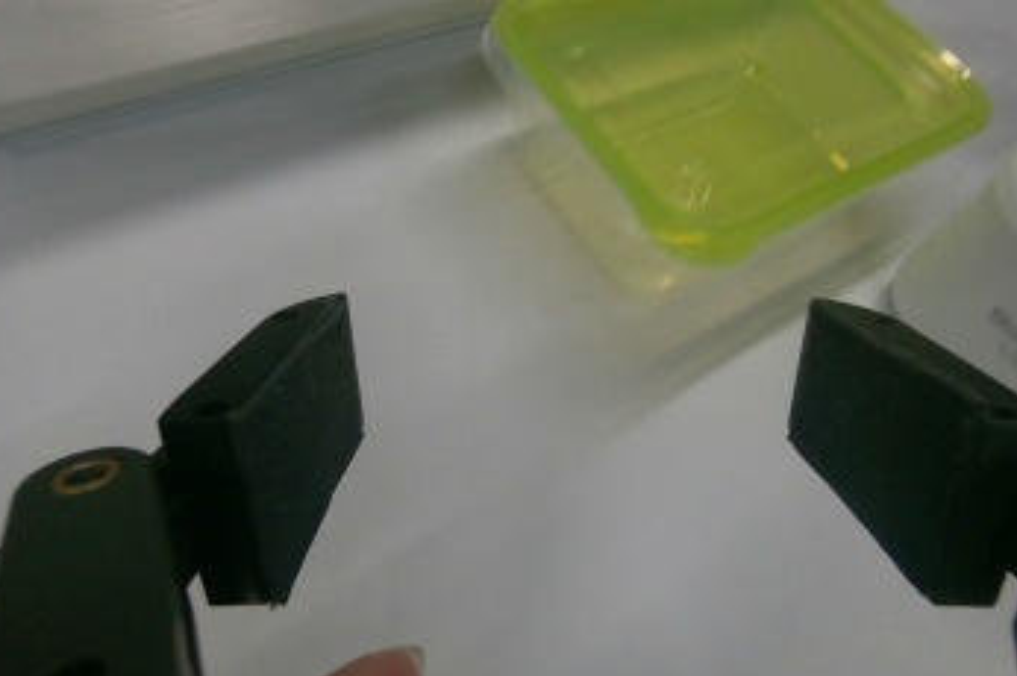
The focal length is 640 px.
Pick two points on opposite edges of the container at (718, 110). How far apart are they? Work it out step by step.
Real span ≈ 14.2 cm
Edge pixels: (524, 145), (950, 145)
Span in pixels = 950 - 524 = 426 px
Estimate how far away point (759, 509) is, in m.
0.184
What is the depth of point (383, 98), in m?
0.235
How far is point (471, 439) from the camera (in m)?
0.178
